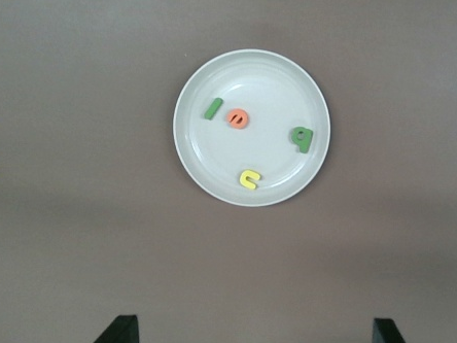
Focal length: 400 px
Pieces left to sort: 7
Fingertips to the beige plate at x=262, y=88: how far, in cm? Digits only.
39
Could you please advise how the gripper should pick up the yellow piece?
Pinch it gently by its sides.
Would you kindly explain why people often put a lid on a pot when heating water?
A lid keeps heat and steam in, so the water boils sooner and less energy is used.
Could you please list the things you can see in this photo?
There is a pale round plate holding four small colourful pieces, on a plain grey-brown surface, with two dark gripper tips at the bottom edge.
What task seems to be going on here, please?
Possibly picking or placing small pieces.
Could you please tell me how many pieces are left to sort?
7 pieces.
